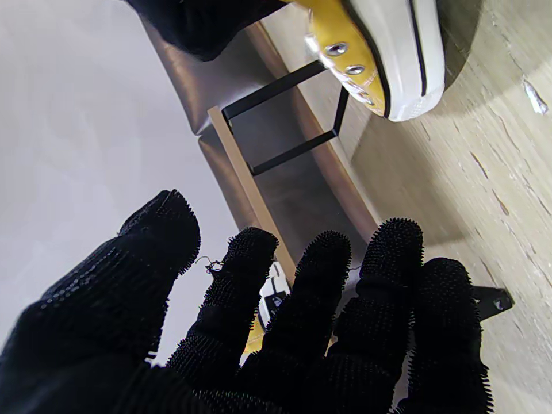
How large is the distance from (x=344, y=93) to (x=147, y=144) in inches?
15.56

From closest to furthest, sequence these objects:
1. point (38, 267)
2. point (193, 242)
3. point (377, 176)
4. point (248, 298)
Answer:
1. point (193, 242)
2. point (248, 298)
3. point (377, 176)
4. point (38, 267)

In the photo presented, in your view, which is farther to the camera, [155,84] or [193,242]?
[155,84]

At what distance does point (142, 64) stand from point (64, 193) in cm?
30.5

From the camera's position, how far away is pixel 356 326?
0.10 m

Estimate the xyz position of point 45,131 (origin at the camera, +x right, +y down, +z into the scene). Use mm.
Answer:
(-466, -153, 601)

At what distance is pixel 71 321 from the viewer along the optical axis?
5.3 centimetres

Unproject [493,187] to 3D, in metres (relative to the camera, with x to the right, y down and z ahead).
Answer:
(0.151, -0.013, 0.232)

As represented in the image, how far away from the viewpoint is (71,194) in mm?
583

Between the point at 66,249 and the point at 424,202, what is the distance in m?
0.60

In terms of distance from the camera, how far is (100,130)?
2.002 feet

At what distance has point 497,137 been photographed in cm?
21.0

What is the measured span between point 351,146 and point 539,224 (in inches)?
11.86

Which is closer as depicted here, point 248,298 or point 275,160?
point 248,298

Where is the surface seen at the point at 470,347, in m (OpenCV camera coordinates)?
(0.056, 0.041, 0.093)

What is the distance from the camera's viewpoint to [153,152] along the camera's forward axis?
1.996 feet

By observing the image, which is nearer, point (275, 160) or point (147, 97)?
point (275, 160)

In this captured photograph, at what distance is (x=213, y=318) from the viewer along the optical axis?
4.39 inches

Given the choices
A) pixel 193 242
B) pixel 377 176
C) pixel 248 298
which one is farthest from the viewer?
pixel 377 176

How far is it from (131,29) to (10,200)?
0.42 m

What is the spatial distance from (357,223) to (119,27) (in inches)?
24.55

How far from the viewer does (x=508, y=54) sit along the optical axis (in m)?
0.18

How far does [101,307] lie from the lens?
0.06m
